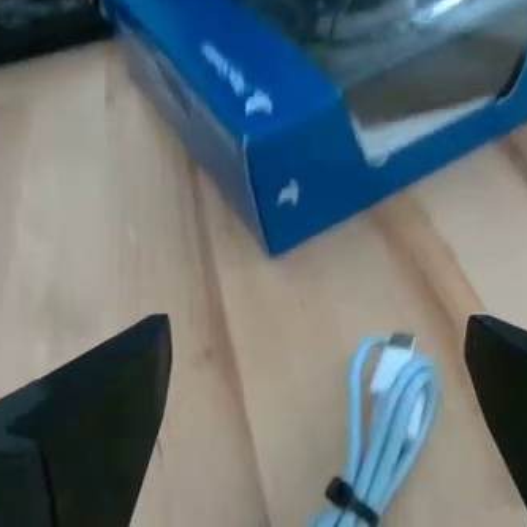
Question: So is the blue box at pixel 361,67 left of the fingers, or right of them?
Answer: right

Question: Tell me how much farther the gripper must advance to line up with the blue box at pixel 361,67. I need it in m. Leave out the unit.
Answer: 0.108

